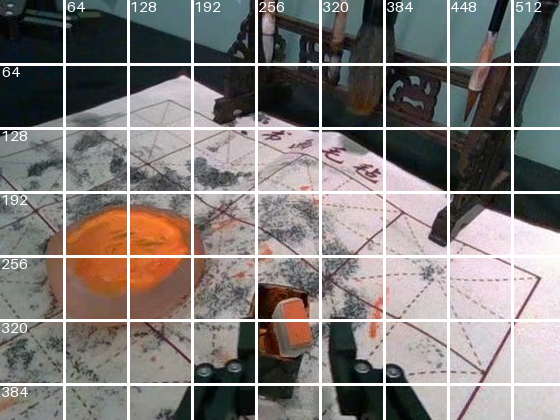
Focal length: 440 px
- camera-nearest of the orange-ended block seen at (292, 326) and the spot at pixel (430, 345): orange-ended block seen at (292, 326)
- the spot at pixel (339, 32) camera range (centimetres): 35
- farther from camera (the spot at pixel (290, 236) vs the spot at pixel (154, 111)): spot at pixel (154, 111)
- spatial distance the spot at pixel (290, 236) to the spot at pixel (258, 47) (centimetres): 22
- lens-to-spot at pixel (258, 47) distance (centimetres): 43
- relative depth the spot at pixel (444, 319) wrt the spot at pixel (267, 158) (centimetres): -14
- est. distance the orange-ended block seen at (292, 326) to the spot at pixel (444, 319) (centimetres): 13
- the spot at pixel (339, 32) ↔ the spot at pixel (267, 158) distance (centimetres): 12
